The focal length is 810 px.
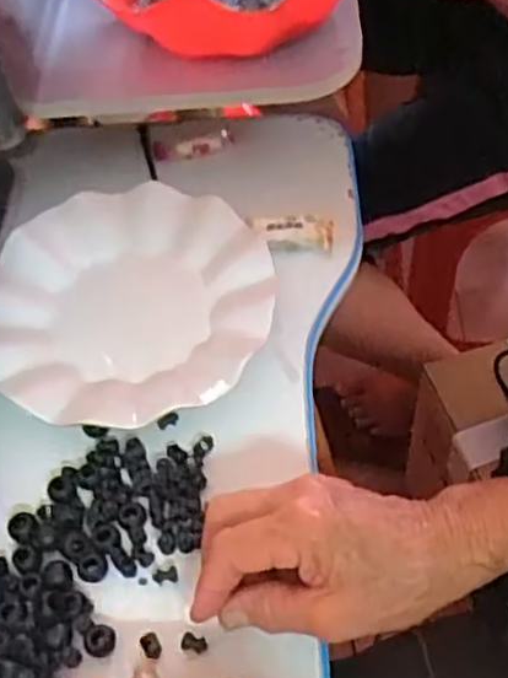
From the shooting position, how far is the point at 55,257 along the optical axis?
1.790 ft

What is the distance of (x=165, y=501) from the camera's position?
0.448 m

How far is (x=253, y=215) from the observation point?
0.563 metres

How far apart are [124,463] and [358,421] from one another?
740mm

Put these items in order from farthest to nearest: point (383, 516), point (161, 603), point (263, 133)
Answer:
point (263, 133) > point (161, 603) > point (383, 516)

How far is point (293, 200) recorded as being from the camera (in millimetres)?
574

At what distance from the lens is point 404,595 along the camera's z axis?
1.170ft

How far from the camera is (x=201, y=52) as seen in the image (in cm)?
54.6

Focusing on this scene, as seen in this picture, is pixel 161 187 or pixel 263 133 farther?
pixel 263 133

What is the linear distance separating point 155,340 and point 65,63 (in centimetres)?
19.9

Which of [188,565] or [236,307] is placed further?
[236,307]

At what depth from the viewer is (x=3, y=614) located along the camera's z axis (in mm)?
419

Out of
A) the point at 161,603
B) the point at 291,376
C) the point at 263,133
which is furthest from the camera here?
the point at 263,133

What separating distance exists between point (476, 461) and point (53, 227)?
485mm

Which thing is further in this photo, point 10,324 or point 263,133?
point 263,133

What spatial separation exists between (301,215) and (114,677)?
0.309 meters

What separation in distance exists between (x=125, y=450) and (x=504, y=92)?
0.530m

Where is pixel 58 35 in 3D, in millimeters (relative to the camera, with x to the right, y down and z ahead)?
(-145, -227, 639)

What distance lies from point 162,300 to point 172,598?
19.5 centimetres

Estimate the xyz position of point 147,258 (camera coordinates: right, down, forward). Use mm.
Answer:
(-69, -52, 548)

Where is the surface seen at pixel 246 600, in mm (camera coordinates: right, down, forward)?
(-4, 126, 389)

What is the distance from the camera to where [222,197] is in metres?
0.569

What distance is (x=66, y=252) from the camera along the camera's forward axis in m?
0.548
